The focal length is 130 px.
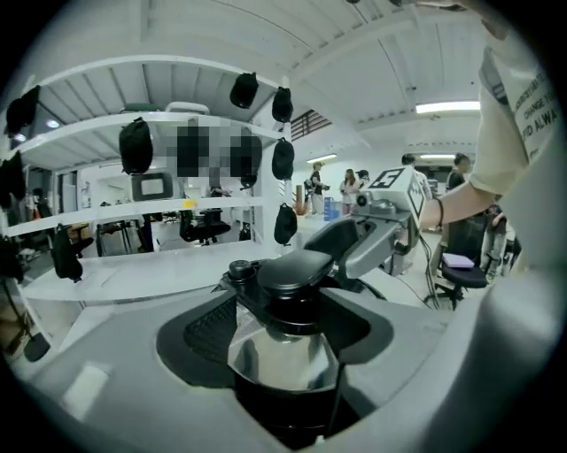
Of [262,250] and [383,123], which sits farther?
[383,123]

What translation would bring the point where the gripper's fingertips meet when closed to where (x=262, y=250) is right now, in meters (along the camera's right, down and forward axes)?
(-0.150, 0.164, 0.971)

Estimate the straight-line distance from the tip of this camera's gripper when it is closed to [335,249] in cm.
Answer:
12.5

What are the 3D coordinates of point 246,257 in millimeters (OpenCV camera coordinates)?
(-243, 239, 951)

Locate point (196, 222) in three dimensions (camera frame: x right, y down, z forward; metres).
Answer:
(-1.039, -0.025, 1.509)

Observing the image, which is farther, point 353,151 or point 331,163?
point 331,163

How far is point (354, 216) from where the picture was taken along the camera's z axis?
198mm

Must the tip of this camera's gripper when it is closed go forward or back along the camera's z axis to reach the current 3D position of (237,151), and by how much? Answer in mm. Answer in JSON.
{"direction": "forward", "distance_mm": 478}

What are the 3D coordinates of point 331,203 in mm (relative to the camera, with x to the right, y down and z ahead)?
(660, -275, 1632)

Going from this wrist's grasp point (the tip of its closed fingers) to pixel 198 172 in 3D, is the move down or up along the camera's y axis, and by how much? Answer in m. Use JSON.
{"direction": "up", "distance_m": 0.293}

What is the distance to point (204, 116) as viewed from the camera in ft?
1.629

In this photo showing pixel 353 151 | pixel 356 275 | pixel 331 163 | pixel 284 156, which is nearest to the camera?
pixel 356 275

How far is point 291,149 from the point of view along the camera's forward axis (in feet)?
2.403

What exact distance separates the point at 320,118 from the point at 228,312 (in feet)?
15.562

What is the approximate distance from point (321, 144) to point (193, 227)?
447.6cm

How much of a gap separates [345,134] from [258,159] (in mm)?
3974

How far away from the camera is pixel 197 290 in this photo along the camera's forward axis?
558 mm

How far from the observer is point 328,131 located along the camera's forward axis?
3.241 m

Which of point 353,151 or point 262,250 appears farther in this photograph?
point 353,151

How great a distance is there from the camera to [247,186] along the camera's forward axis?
0.694 meters

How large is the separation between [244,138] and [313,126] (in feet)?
13.399

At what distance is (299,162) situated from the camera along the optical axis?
17.141 ft

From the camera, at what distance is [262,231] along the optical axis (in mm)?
1283

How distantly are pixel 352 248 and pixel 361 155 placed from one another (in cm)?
490.4

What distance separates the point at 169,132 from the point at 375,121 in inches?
143.16

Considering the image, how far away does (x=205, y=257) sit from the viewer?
3.026ft

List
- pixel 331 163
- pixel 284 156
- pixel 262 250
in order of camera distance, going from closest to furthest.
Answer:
pixel 284 156, pixel 262 250, pixel 331 163
